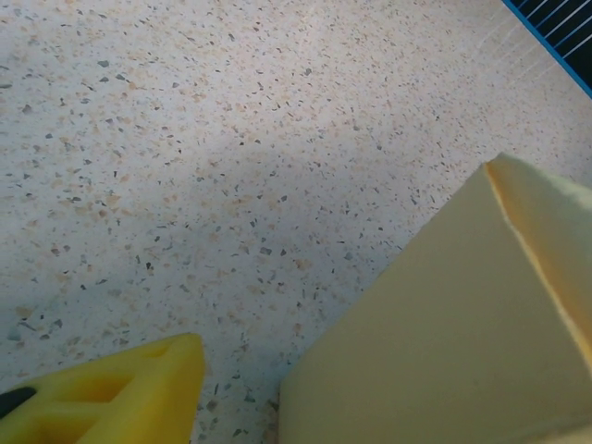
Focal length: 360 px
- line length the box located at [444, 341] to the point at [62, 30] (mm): 184
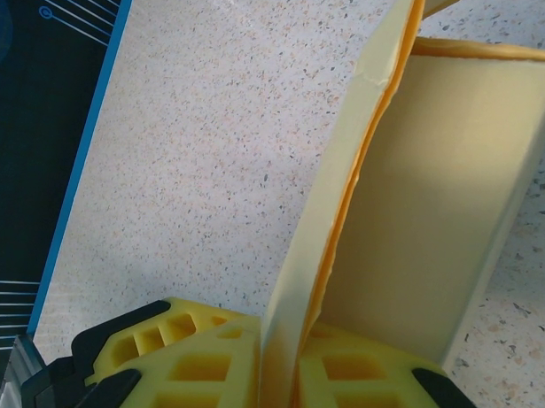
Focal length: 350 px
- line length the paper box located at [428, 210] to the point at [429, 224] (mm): 4
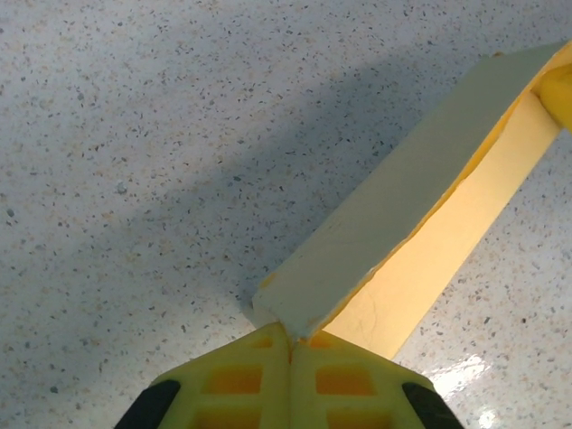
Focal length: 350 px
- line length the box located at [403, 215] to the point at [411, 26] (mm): 237
